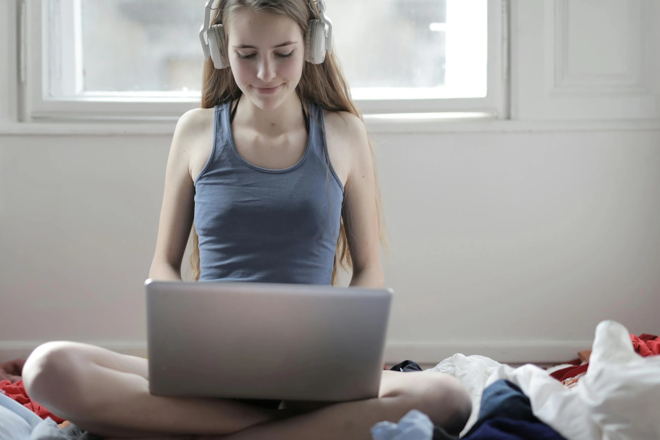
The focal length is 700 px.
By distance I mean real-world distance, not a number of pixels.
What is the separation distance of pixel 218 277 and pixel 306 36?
539 mm

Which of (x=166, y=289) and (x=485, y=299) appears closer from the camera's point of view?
(x=166, y=289)

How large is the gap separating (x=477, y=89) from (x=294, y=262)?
116 centimetres

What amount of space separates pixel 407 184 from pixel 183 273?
0.77 metres

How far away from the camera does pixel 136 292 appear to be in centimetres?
218

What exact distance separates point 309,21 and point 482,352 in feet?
4.05

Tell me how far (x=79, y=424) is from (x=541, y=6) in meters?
1.83

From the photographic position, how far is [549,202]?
87.6 inches

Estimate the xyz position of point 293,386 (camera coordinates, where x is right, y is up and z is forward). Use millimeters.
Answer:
(-53, -241, 1011)

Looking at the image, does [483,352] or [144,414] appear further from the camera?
[483,352]

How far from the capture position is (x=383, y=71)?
2376mm

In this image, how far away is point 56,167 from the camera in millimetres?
2150

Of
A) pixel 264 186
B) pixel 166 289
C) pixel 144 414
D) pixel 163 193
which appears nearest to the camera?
pixel 166 289

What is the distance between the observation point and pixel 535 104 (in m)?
2.22

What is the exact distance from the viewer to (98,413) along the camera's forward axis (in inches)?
42.9

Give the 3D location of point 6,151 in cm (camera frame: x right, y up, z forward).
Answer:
(-101, 21, 213)

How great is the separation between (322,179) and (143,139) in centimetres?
90

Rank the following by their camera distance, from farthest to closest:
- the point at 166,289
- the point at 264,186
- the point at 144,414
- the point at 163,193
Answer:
1. the point at 163,193
2. the point at 264,186
3. the point at 144,414
4. the point at 166,289

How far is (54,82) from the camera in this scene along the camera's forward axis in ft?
7.25

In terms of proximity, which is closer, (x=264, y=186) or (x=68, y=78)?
(x=264, y=186)

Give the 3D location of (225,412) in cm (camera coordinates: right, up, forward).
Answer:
(-17, -32, 114)

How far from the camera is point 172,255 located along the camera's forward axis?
1534mm

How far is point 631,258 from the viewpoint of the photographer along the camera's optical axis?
224 centimetres
